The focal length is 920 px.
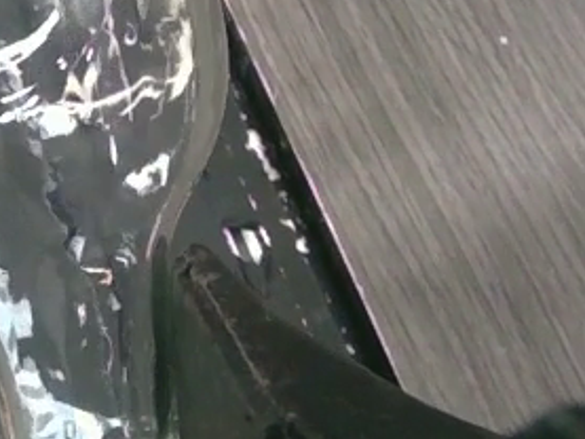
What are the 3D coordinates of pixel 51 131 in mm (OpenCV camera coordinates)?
(-32, -12, 121)

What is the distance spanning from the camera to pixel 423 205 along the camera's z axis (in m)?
0.24

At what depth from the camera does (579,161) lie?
0.765 feet

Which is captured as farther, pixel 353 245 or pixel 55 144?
pixel 353 245

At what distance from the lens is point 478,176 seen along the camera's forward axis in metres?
0.24

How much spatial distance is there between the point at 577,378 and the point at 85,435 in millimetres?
140

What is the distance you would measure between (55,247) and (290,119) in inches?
5.27

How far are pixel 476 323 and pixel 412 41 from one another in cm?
7.1

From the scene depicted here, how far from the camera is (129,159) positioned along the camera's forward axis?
125mm

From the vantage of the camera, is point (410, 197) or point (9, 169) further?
point (410, 197)

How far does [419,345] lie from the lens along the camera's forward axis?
0.797 feet

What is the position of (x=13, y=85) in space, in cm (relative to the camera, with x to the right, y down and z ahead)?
(-3.7, -1.8, 11.9)

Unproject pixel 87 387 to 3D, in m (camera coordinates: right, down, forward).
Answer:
(-0.029, 0.024, 0.129)

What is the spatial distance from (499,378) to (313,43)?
0.311 feet

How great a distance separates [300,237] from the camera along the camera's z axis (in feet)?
0.82

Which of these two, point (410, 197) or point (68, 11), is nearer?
point (68, 11)

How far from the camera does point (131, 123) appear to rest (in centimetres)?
12.4

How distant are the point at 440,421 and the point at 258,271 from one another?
0.546 ft

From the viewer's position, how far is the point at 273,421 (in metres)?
0.08

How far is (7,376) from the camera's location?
0.418ft

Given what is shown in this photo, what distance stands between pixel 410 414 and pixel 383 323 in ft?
0.52
